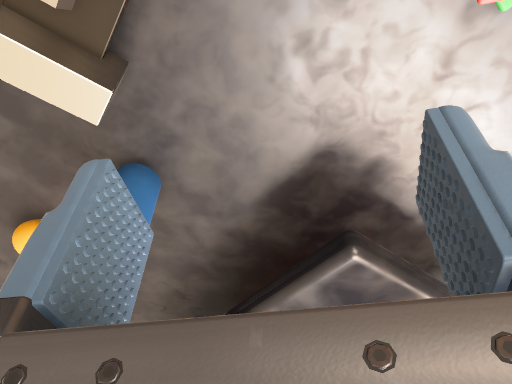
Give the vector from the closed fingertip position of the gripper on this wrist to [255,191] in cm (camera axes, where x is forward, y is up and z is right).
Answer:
(33.3, -0.3, -0.5)

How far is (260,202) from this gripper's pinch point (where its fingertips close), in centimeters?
34.6

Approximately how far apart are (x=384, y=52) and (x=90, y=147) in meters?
0.31

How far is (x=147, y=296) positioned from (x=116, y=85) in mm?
399

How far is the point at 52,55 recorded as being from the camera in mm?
304

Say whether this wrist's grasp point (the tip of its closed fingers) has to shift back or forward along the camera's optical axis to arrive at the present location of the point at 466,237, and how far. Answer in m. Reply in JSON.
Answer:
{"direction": "back", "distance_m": 0.040}

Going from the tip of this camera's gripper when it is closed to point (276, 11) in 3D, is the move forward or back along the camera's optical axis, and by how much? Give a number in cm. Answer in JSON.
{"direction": "forward", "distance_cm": 19.2}

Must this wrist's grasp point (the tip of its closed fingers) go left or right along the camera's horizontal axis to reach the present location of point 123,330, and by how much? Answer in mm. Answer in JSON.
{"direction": "left", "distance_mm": 28}

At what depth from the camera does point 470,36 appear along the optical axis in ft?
1.09

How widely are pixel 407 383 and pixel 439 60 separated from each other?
0.35 metres

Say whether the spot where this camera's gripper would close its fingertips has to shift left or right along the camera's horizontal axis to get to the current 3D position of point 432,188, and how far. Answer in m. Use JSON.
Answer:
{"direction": "right", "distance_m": 0.045}

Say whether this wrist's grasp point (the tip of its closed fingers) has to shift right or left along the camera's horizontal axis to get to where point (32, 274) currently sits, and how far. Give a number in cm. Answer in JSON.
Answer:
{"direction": "left", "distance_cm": 5.7}

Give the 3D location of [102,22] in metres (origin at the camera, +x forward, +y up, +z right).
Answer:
(0.314, 0.134, -0.121)

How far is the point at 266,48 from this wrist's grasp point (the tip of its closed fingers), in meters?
0.25

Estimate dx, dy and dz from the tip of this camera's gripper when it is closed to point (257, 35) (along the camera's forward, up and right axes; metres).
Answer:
(0.206, 0.129, -0.003)

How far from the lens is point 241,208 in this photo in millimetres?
485

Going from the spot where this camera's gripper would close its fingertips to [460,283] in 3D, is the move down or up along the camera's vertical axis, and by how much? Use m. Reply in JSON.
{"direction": "down", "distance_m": 0.027}

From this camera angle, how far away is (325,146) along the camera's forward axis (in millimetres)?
417

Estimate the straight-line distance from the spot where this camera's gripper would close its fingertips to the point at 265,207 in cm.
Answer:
35.2

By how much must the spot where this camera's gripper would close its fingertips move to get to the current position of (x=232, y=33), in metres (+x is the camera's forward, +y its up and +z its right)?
(0.206, 0.130, -0.024)
